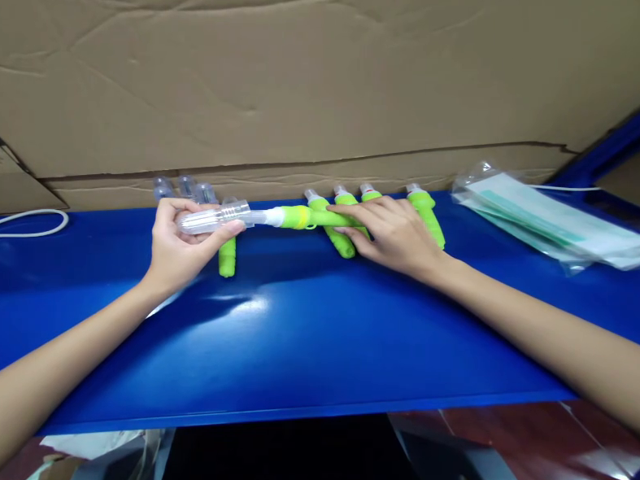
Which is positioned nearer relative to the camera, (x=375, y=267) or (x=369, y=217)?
(x=369, y=217)

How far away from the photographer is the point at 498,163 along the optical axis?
539 millimetres

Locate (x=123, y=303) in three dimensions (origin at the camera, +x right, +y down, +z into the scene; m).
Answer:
(-0.177, 0.077, 0.196)

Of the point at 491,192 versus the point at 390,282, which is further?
the point at 491,192

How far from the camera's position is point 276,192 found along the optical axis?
0.449 m

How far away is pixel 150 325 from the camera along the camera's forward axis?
0.238 meters

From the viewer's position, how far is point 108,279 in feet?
1.239

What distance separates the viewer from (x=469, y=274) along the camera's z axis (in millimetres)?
312

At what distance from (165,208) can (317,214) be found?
166 mm

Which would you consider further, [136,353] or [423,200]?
[423,200]

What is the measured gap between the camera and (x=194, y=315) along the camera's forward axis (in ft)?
0.857

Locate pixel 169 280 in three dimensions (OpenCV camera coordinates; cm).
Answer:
(-14.3, 5.1, 21.8)

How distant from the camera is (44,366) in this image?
14.9 cm

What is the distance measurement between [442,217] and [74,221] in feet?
2.143

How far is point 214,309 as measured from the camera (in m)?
0.275

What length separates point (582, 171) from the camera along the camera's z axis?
0.606 metres

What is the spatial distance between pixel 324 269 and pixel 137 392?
0.266 metres

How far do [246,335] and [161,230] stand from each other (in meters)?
0.172

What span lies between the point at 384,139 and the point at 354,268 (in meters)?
0.268

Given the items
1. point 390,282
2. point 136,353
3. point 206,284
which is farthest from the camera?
point 390,282

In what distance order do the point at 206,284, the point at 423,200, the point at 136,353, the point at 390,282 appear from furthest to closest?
1. the point at 423,200
2. the point at 390,282
3. the point at 206,284
4. the point at 136,353

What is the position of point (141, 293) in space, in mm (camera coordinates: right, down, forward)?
(-166, 67, 207)

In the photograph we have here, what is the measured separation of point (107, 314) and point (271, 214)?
20.3cm
